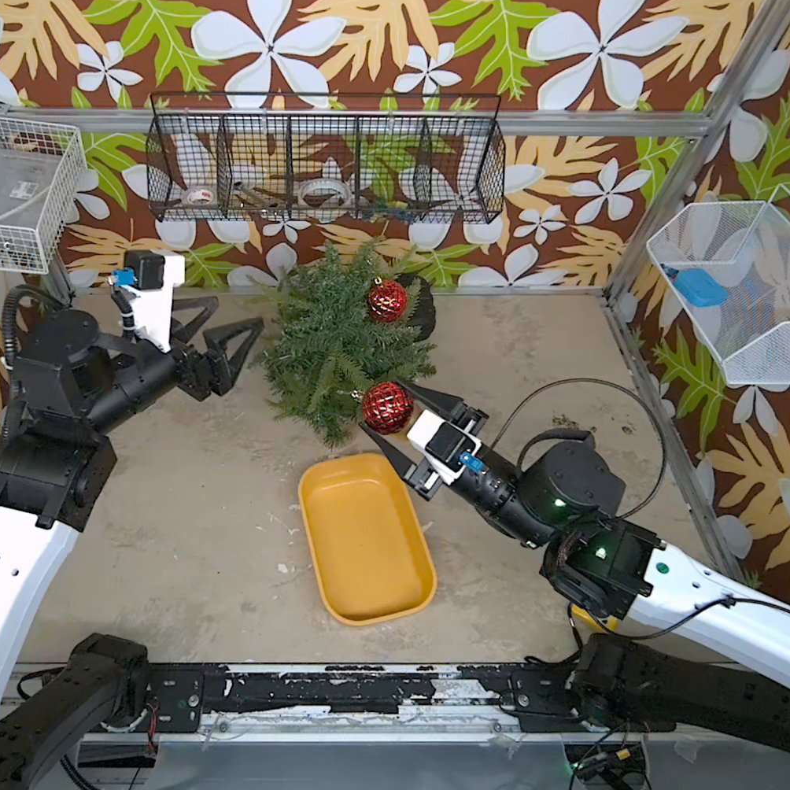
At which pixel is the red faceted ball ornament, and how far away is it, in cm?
(387, 301), 72.5 cm
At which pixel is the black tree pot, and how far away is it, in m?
(425, 306), 1.136 m
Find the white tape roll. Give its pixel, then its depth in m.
(319, 190), 1.005 m
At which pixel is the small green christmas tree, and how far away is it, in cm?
(346, 310), 75.2 cm
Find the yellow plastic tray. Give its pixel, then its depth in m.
(349, 506), 0.916 m
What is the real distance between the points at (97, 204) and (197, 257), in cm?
22.0
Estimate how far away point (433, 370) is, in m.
0.82
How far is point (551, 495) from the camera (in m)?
0.47
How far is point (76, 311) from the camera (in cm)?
47.7
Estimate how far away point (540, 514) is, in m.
0.50
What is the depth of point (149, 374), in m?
0.54
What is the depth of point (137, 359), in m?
0.53
